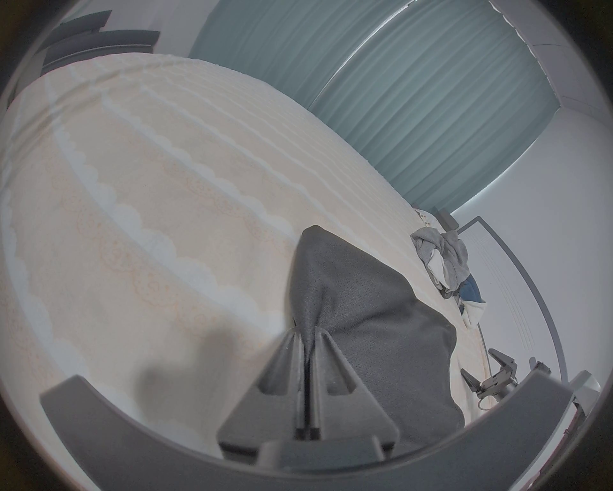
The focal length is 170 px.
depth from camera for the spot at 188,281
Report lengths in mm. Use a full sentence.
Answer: The range from the camera to the spot at 188,281 is 76 millimeters.
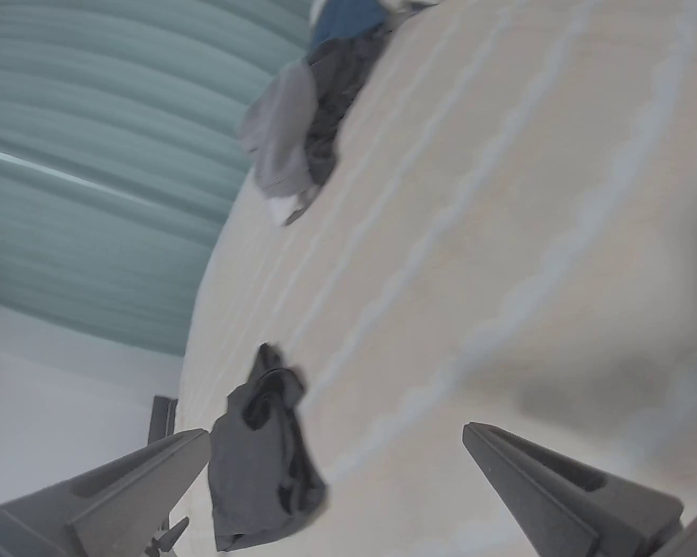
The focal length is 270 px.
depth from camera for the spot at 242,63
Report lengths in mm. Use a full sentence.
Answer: The range from the camera to the spot at 242,63 is 1142 millimeters.
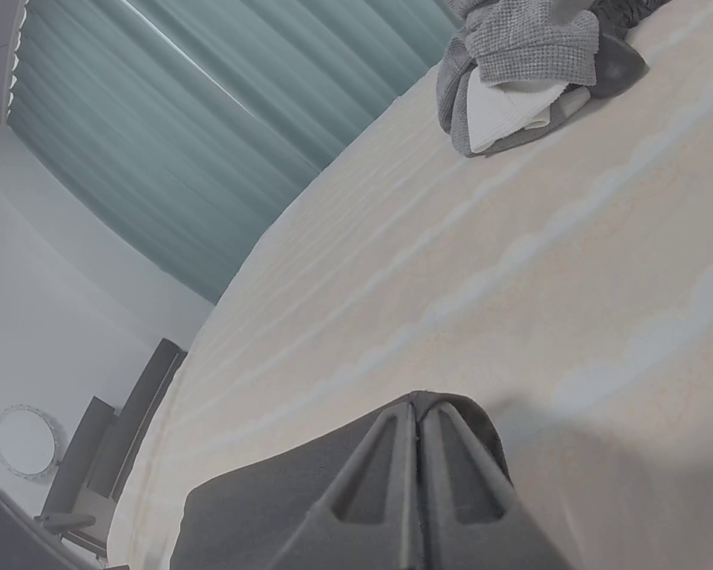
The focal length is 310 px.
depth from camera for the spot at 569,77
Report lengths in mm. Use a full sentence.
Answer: The range from the camera to the spot at 569,77 is 128 millimeters.
